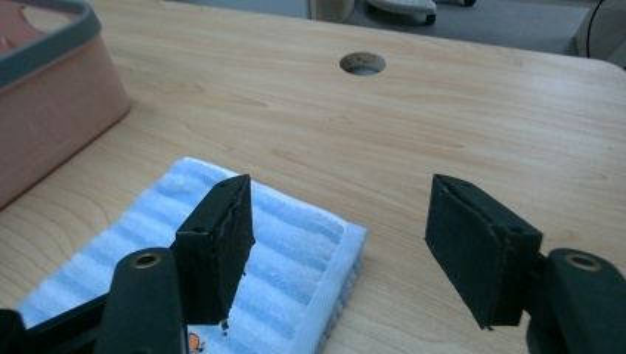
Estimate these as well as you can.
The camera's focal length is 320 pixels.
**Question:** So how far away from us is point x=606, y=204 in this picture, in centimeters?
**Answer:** 21.3 cm

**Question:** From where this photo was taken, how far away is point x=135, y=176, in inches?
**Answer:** 9.8 in

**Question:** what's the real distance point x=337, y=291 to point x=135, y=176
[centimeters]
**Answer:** 18.4 cm

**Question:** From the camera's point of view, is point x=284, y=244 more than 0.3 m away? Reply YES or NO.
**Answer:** NO

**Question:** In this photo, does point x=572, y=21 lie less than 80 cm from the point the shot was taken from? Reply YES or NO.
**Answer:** NO

